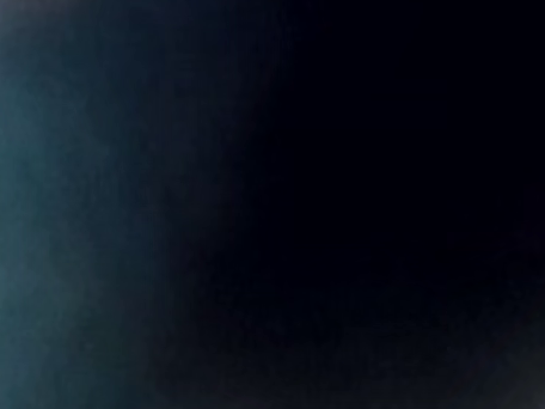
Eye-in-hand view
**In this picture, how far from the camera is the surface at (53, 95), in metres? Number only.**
0.034

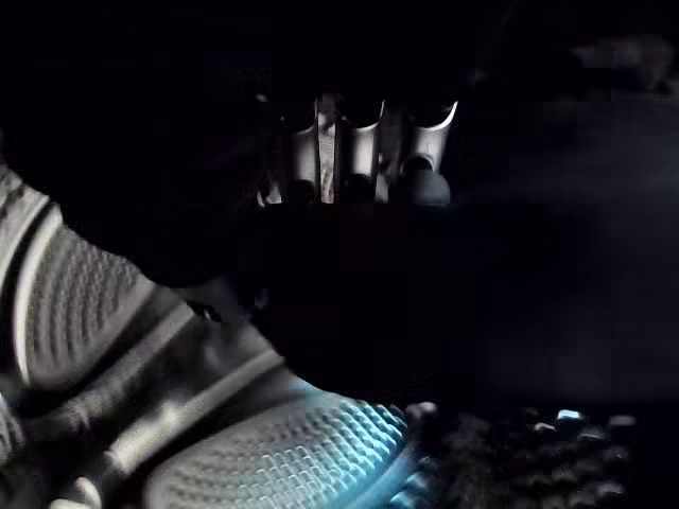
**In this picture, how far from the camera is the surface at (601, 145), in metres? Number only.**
0.074

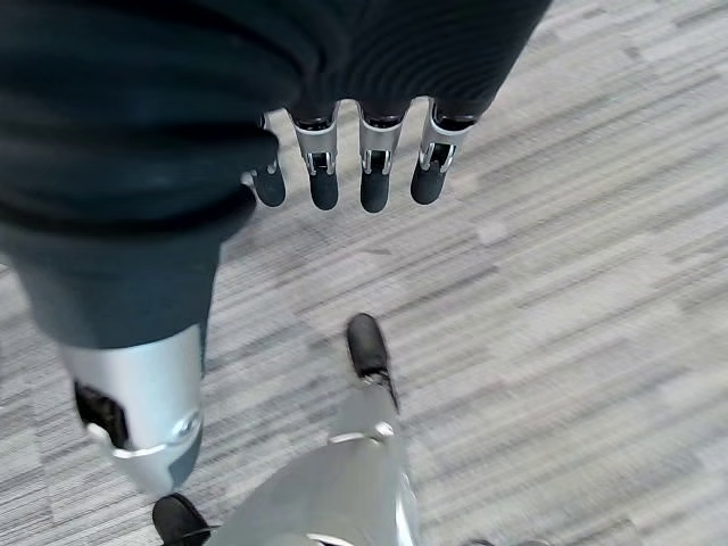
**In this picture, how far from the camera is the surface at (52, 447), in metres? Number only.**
0.650

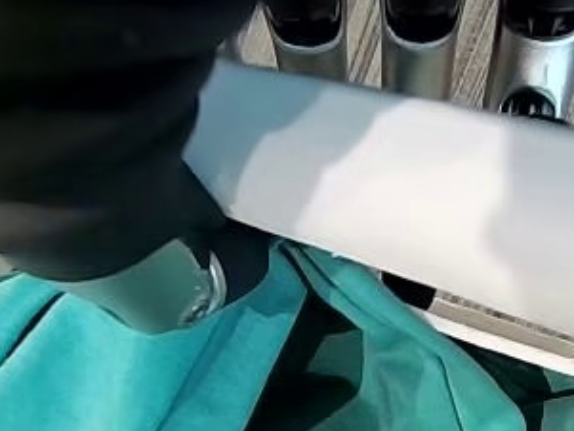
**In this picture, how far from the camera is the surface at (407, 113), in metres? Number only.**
0.081

